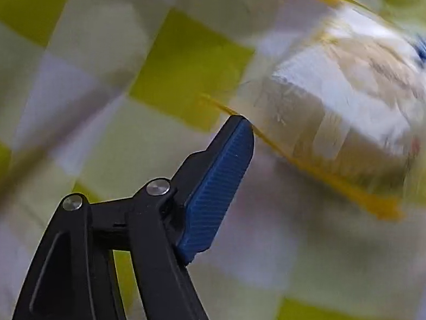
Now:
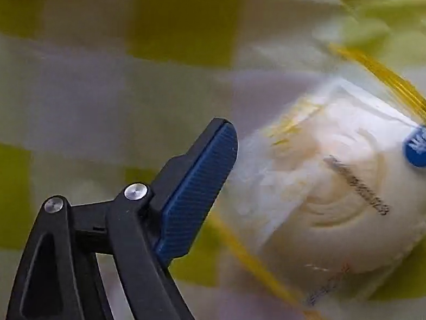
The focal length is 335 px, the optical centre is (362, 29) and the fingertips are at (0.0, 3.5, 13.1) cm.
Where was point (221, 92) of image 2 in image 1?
out of view
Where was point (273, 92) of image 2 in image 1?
[323, 3]
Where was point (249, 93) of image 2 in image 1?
out of view
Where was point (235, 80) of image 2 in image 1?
out of view
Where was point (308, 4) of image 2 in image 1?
out of view
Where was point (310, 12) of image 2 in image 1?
out of view
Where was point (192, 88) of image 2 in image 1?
out of view
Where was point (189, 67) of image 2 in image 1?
out of view
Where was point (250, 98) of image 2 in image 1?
[304, 0]
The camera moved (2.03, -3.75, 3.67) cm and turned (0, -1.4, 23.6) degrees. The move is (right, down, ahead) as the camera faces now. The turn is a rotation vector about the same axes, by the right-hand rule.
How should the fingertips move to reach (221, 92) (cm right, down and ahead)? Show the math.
Match in image 1: out of view, so can't triangulate
Depth by eye ≈ 15.1 cm
Right of the camera ≈ -6.8 cm
Down from the camera ≈ 3.0 cm
Offset = (right, down, depth) − fingertips = (-6.8, 3.0, 15.1) − (0.0, 3.5, 13.1) = (-6.8, -0.5, 2.0) cm
Is that point where the fingertips would close? no
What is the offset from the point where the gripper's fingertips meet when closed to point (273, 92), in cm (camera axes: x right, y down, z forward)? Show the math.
Match in image 1: (323, 3)
Lens distortion: small
With the camera's turn undone = (323, 3) rotated by (0, 1.4, -23.6) degrees = (324, 19)
Shift in y = 19 − 92 = -73 px
Pixels from centre = 19 − 29 = -10 px
Depth = (focal length × move down − pixels from centre × move ahead) / shift = (335 × (-3.75) − (-10) × 3.67) / (-73) = (-1256.25 − (-36.7)) / (-73) = -1219.55 / (-73) = 16.7 cm
Right of the camera ≈ -4.6 cm
Down from the camera ≈ 3.2 cm
Offset = (right, down, depth) − fingertips = (-4.6, 3.2, 16.7) − (0.0, 3.5, 13.1) = (-4.6, -0.3, 3.6) cm
Is that point where the fingertips would close? no
